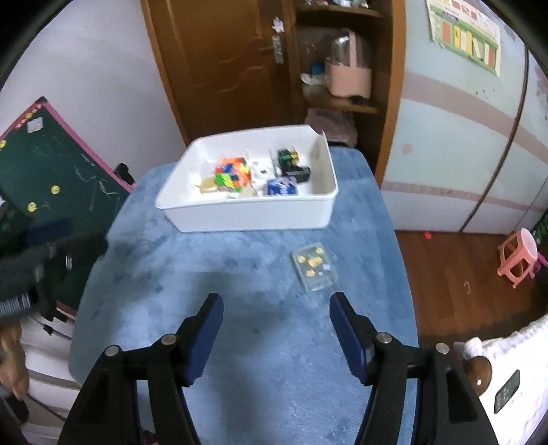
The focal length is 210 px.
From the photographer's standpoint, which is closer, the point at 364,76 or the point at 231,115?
the point at 364,76

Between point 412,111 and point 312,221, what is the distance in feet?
2.129

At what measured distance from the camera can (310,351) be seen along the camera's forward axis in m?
0.242

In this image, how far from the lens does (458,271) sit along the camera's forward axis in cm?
88.9

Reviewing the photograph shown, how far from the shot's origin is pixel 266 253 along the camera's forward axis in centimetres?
33.5

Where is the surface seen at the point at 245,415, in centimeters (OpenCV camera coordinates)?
(-3.9, 21.7, 19.8)

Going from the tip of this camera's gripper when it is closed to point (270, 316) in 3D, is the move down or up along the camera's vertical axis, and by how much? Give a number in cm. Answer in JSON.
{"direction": "down", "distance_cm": 6.4}

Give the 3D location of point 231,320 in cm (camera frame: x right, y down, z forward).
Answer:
(-6.4, 10.9, 27.7)

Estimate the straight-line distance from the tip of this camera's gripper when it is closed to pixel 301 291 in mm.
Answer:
169

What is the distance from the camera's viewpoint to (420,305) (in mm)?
835

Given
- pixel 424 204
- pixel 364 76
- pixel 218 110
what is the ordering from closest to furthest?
pixel 364 76 < pixel 424 204 < pixel 218 110

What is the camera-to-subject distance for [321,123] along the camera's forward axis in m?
0.954

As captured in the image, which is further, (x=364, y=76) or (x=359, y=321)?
(x=364, y=76)

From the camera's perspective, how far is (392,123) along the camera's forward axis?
582 mm

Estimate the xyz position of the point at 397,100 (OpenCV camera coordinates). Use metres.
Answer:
(0.404, -0.476, 0.507)

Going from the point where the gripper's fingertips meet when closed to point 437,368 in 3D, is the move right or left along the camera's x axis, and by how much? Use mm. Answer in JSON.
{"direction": "right", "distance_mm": 57}

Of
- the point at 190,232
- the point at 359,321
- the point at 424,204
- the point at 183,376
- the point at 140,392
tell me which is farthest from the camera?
the point at 424,204

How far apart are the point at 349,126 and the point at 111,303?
1.179 m

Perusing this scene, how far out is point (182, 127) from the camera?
1.251 m

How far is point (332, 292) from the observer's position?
0.285 m

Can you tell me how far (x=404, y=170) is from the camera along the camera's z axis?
762mm

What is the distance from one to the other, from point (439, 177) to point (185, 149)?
5.375ft

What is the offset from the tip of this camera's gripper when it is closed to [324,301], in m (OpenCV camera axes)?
(0.064, 0.044, 0.149)

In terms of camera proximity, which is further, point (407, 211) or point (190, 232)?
point (407, 211)

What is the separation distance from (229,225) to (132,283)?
22.3 centimetres

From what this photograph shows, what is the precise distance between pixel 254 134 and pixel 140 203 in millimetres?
339

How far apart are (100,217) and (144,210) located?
0.251 m
